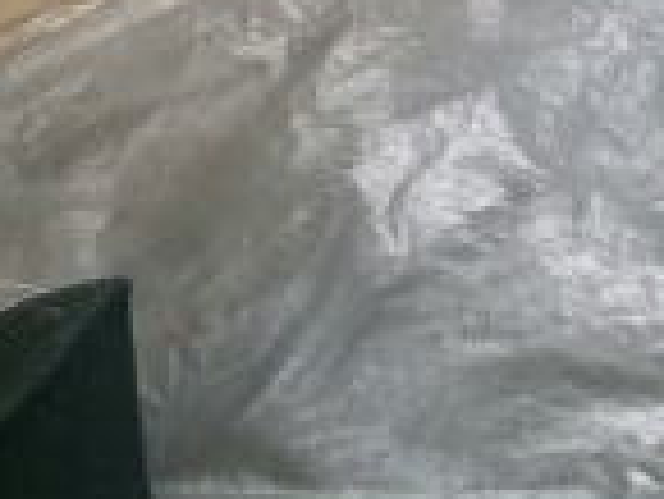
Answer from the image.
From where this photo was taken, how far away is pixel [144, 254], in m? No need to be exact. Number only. 0.12
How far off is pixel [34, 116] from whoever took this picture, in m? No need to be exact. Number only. 0.13
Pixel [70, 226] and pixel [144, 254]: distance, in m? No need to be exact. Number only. 0.01
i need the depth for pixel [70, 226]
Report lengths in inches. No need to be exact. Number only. 5
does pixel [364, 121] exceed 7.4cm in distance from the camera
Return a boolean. True
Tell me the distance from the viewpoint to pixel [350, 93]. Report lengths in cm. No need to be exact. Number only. 13
